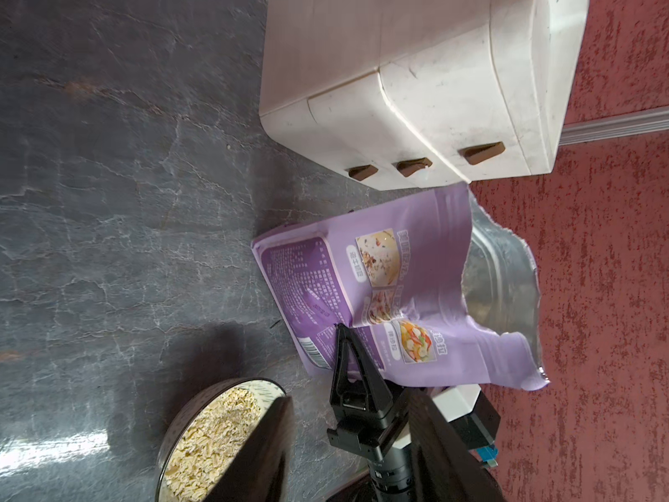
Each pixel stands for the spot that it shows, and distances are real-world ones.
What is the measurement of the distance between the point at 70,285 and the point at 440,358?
26.7cm

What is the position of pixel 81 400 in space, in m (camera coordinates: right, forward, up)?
(-0.180, 0.213, -0.100)

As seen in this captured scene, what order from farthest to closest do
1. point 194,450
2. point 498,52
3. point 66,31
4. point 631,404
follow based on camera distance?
point 631,404
point 194,450
point 66,31
point 498,52

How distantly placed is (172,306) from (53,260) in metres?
0.08

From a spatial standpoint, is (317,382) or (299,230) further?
(317,382)

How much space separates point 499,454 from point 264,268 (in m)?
0.68

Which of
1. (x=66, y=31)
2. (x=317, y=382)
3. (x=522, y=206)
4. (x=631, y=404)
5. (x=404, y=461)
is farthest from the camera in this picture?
(x=522, y=206)

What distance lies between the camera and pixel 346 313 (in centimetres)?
25.5

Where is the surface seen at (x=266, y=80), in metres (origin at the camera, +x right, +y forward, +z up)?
(-0.072, 0.307, 0.171)

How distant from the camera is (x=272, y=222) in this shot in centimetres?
33.0

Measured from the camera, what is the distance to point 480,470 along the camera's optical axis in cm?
6.3

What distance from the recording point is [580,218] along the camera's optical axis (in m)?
0.62

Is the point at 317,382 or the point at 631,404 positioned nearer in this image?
the point at 317,382

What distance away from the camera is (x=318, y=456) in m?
0.40

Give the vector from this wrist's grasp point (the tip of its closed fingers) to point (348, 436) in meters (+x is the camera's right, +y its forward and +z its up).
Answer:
(0.007, 0.164, -0.109)

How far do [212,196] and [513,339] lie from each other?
272 millimetres

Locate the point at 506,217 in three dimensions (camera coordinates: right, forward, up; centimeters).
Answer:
(45.6, 71.7, 8.2)

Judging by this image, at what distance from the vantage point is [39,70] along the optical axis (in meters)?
0.19

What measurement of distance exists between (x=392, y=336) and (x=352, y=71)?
0.676 ft

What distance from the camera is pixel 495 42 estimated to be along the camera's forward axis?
0.16 meters

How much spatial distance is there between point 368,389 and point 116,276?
22.4 centimetres

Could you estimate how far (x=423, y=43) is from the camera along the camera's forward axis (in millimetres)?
186

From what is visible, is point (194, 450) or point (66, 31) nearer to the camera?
point (66, 31)

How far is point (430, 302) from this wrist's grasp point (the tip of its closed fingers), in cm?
10.1

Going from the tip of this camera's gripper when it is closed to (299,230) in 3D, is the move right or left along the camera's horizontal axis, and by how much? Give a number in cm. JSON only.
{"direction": "left", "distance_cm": 3.6}

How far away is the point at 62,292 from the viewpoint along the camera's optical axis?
204 mm

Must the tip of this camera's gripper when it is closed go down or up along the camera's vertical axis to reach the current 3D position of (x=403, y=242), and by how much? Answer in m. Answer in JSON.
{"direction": "up", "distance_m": 0.055}
